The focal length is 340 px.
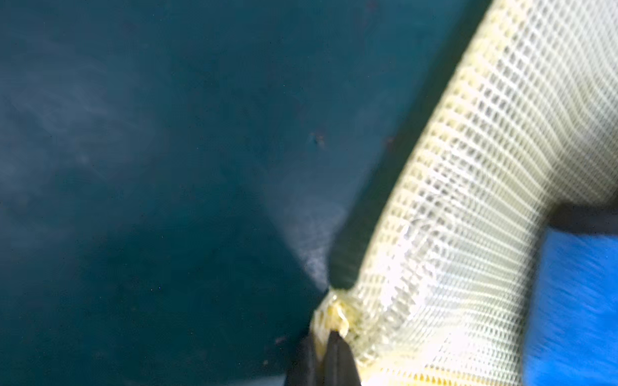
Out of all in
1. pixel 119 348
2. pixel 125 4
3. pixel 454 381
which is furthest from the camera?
pixel 454 381

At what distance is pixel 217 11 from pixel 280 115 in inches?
0.86

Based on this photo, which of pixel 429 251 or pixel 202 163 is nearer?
pixel 202 163

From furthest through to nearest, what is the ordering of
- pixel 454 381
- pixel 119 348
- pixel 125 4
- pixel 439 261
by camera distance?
1. pixel 454 381
2. pixel 439 261
3. pixel 119 348
4. pixel 125 4

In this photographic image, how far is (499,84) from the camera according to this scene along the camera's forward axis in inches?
3.36

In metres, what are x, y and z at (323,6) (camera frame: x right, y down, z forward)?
(0.003, -0.036, 0.067)

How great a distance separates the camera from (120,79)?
61 millimetres

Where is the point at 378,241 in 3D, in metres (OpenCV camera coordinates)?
(0.019, 0.012, 0.092)

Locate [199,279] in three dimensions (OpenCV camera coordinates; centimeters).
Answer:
(-2.5, 1.8, 8.0)

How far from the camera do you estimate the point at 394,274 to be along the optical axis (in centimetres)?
9.7

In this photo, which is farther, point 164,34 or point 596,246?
point 596,246

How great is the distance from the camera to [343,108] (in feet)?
0.25

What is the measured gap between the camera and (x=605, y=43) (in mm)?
93

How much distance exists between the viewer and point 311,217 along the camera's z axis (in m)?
0.08

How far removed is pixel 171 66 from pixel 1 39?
25mm

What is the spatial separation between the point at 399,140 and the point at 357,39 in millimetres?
26

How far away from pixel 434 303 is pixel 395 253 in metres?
0.02

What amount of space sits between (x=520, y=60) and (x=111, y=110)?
0.10 m

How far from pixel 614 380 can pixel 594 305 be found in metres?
0.04

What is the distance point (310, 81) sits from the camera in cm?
7.2

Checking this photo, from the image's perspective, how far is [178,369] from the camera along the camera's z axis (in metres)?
0.09

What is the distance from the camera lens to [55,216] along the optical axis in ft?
0.22

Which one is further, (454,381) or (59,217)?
(454,381)
